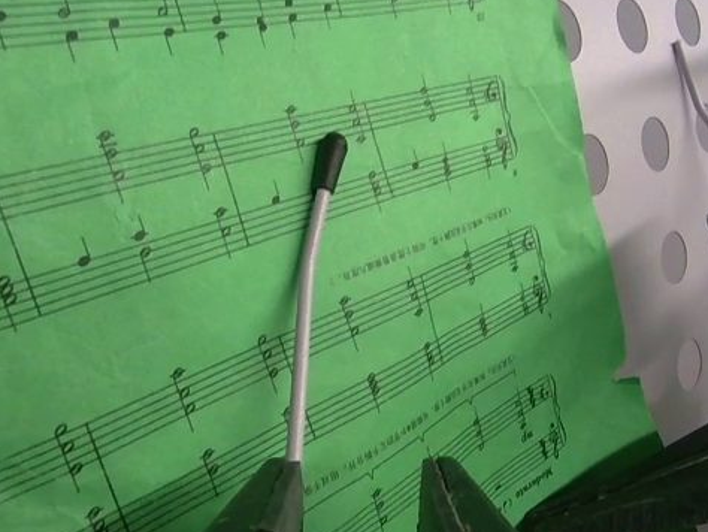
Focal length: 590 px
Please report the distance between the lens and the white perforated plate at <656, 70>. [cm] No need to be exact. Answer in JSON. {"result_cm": 21}
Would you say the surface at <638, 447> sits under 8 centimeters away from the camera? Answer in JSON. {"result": false}
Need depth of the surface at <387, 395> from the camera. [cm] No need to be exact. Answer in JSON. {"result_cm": 13}
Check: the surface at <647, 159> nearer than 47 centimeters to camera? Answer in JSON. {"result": true}
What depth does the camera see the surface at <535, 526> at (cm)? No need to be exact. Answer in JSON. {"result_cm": 16}
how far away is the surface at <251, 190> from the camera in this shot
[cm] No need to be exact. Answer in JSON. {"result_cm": 12}
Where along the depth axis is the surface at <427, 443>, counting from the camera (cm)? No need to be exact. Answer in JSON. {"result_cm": 14}
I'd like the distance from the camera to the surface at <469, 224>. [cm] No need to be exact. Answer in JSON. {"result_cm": 15}
